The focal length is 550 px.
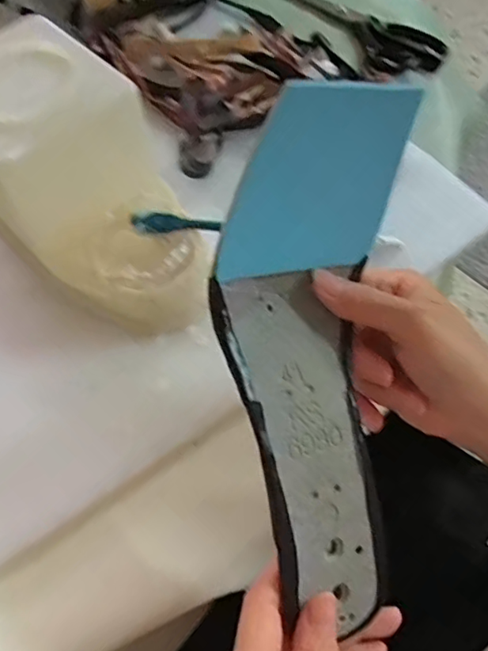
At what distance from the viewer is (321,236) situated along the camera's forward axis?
26.9 cm

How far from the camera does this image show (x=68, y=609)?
28.6cm

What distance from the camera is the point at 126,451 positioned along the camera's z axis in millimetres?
328

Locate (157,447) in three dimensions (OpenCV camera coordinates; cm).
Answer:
(-5.2, 7.3, 32.9)

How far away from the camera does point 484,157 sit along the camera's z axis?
1385mm

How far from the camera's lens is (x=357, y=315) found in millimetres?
269

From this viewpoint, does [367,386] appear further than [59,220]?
No

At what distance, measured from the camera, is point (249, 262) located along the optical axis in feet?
0.83

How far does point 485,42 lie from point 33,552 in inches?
73.78

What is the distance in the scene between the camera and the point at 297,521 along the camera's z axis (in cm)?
24.3

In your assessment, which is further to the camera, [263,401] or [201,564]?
[201,564]

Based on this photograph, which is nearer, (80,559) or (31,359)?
(80,559)

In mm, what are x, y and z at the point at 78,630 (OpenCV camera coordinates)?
(-86, 158, 283)

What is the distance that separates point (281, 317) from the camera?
0.881ft

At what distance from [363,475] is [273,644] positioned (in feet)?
0.27

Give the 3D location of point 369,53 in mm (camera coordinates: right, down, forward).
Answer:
(117, -254, 509)

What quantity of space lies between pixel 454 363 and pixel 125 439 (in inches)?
7.63

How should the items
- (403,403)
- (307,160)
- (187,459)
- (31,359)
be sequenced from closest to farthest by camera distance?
1. (307,160)
2. (403,403)
3. (187,459)
4. (31,359)

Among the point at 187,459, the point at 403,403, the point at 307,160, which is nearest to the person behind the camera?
the point at 307,160

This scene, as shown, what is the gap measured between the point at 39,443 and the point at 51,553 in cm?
6.6

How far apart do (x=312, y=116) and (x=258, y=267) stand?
71mm

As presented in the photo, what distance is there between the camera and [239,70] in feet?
1.60

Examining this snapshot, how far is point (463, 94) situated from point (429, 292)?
0.33 metres
